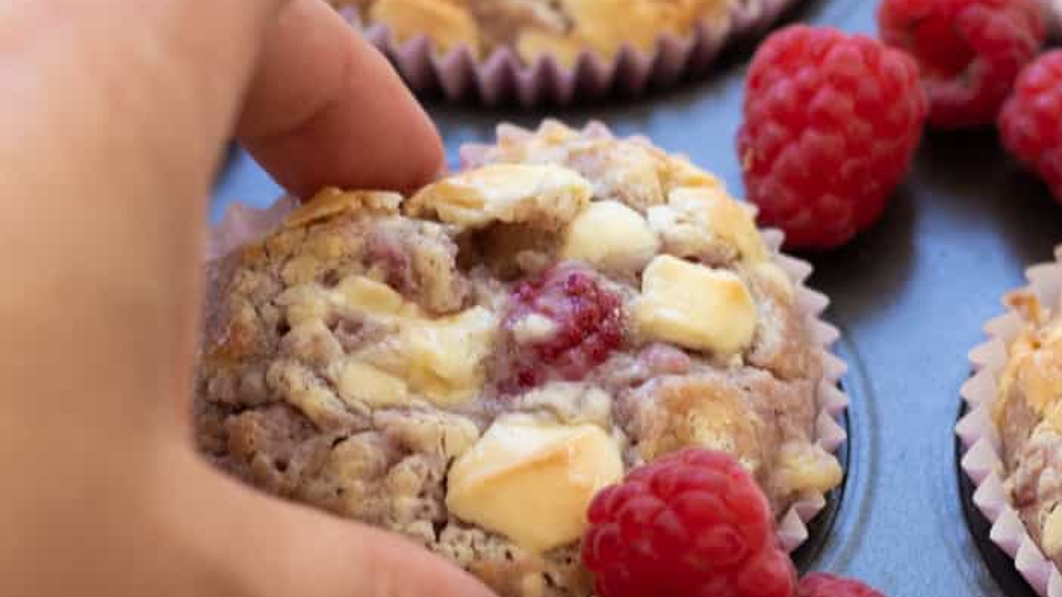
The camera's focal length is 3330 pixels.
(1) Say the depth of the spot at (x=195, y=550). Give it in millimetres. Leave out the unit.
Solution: 289
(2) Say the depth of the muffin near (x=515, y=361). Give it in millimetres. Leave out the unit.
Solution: 365
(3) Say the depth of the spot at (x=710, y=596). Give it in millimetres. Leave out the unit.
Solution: 340
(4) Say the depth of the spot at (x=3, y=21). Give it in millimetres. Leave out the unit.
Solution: 286
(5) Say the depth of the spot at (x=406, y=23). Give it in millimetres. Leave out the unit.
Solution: 422
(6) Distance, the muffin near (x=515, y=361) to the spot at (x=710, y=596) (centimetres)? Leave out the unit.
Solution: 4.1
